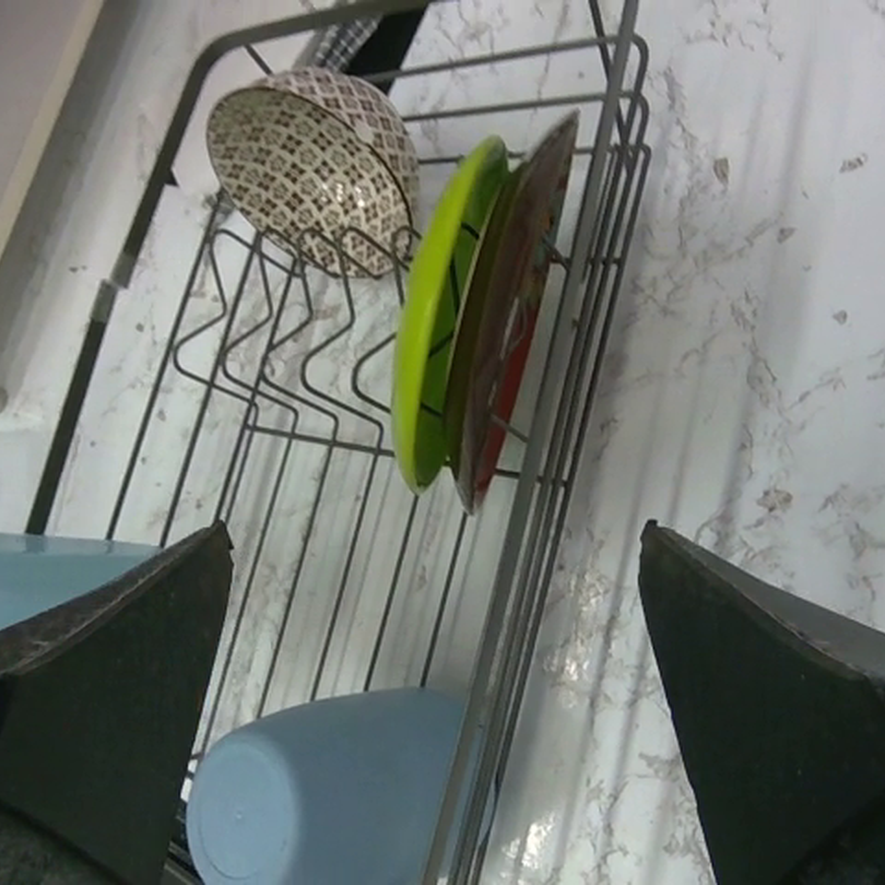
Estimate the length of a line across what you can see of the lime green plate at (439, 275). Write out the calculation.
True size ≈ 12.5 cm
Opposite edges: (403, 477), (476, 147)
Apparent size = √((476 − 403)² + (477 − 147)²) = 338 px
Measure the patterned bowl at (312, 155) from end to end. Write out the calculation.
True size ≈ 11.5 cm
Opposite edges: (273, 76), (373, 276)
Apparent size = √((373 − 273)² + (276 − 76)²) = 224 px
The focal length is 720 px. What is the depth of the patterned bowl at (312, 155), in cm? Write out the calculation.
Distance from the camera = focal length × true size ÷ apparent size = 720 × 11.5 ÷ 224 = 37.0 cm
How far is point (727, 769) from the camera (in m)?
0.105
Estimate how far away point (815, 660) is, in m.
0.080
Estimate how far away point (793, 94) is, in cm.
33.7
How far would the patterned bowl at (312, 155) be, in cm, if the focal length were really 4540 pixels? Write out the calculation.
Distance from the camera = focal length × true size ÷ apparent size = 4540 × 11.5 ÷ 224 = 233.1 cm
